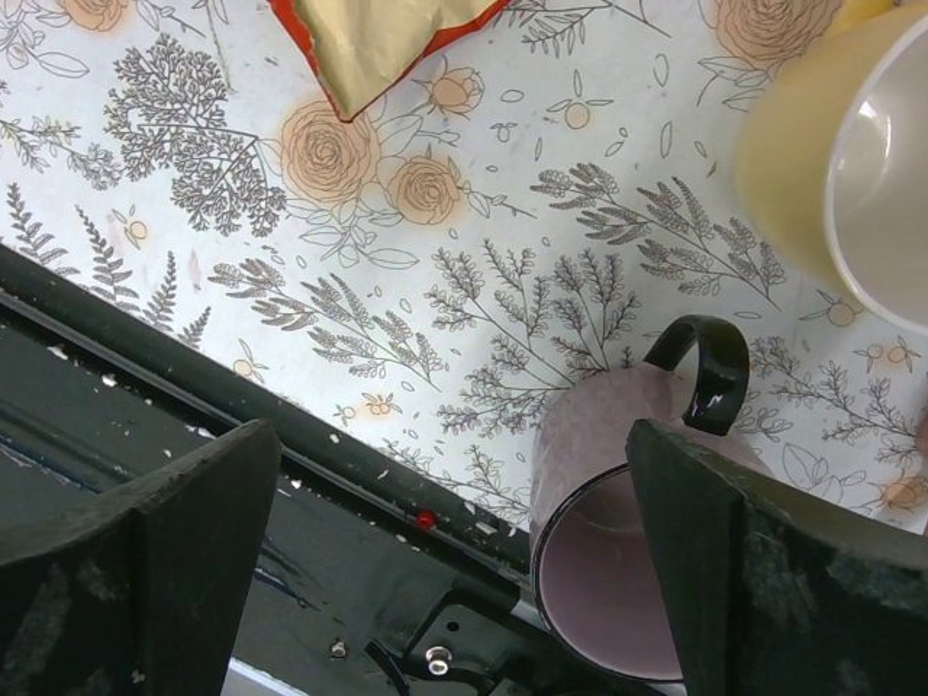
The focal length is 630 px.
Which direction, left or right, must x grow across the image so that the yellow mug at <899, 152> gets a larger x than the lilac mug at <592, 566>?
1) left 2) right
2
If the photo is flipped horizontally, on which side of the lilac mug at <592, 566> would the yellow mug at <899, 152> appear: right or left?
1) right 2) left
2
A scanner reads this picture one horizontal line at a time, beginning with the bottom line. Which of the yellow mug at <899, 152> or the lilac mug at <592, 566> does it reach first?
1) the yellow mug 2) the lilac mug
2
